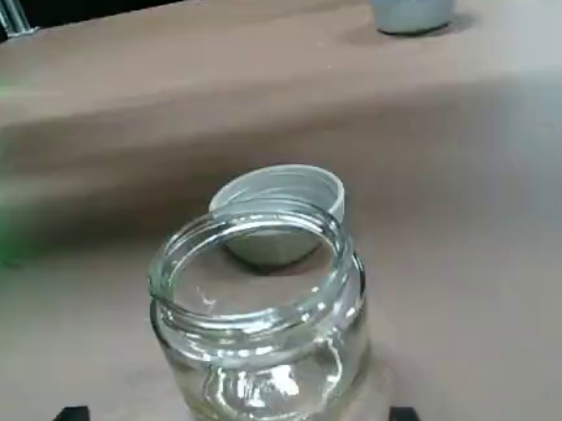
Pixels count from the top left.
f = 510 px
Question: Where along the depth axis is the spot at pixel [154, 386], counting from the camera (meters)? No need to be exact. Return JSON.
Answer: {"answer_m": 0.23}

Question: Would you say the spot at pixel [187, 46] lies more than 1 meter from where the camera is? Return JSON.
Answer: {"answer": false}

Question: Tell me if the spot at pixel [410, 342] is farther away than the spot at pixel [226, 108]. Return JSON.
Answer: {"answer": false}

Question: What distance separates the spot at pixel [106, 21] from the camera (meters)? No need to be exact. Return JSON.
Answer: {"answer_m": 1.18}

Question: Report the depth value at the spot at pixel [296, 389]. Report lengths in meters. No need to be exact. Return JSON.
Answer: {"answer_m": 0.20}

